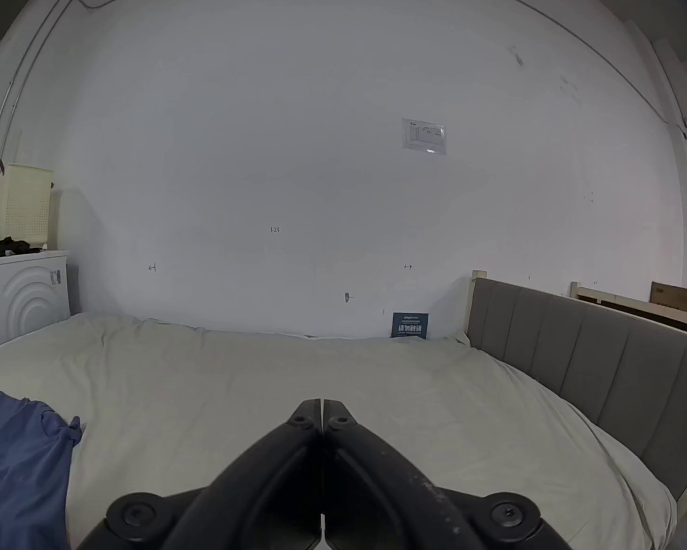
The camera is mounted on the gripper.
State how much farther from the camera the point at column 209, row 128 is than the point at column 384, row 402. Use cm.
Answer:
Looks like 44.7 cm.
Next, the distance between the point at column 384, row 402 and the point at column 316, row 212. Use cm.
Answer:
About 83.3 cm apart.
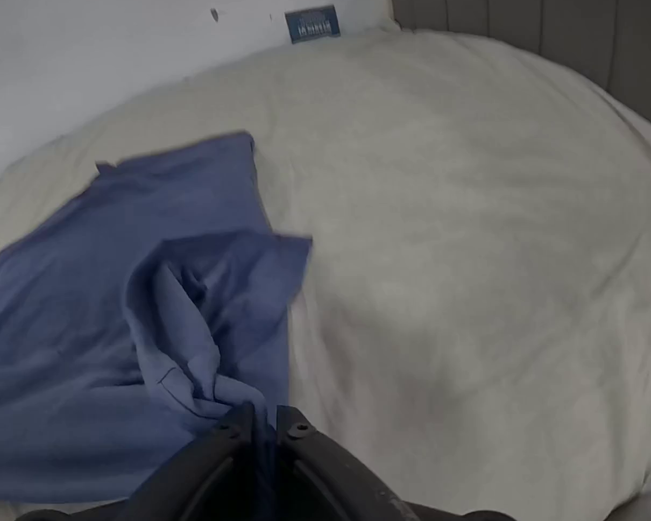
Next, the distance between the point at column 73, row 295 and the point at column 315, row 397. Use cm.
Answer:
About 22.4 cm apart.
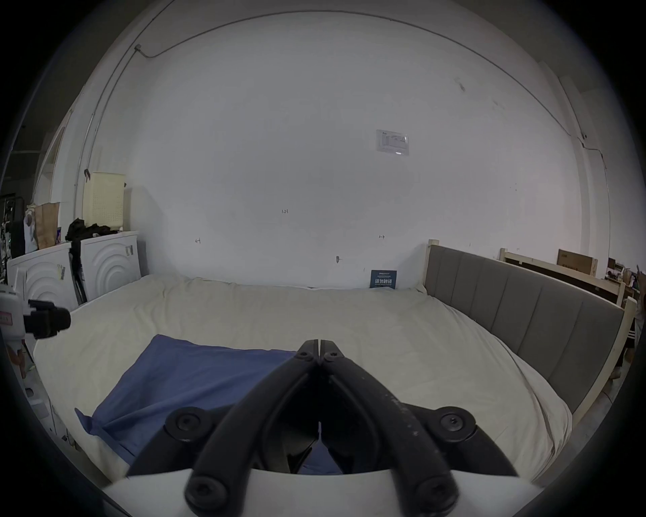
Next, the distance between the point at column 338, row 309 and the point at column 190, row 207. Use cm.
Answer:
About 121.3 cm apart.
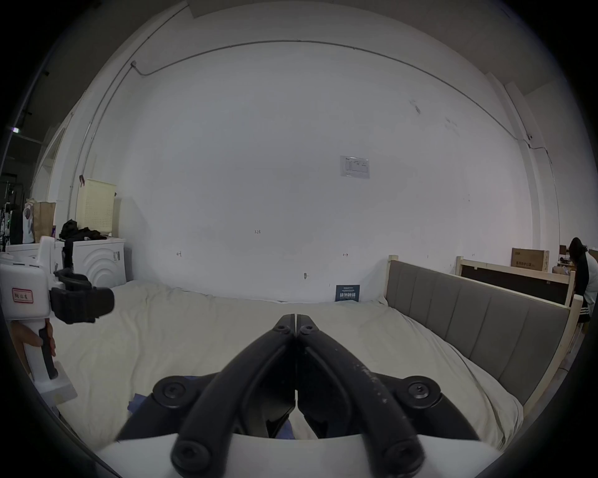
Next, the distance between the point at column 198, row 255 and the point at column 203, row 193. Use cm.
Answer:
About 46.3 cm apart.
